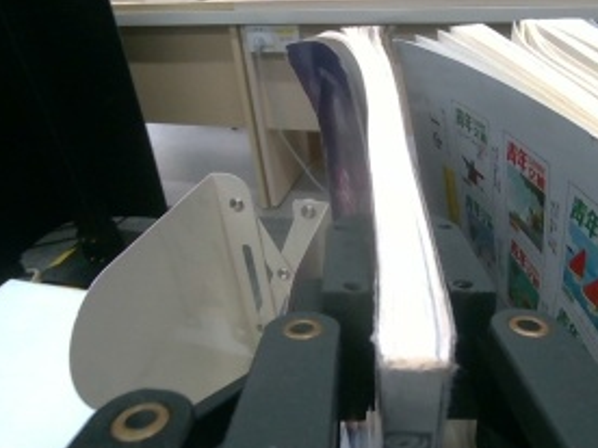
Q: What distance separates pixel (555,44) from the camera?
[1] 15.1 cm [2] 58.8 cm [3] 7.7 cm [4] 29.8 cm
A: 1
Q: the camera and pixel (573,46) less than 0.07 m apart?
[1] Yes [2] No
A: 2
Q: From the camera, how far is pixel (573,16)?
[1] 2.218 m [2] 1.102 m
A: 2
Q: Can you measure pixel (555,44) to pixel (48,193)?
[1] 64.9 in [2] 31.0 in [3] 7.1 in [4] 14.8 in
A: 1
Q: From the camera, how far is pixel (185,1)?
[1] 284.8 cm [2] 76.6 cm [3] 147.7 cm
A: 3
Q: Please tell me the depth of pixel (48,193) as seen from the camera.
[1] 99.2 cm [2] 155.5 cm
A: 2
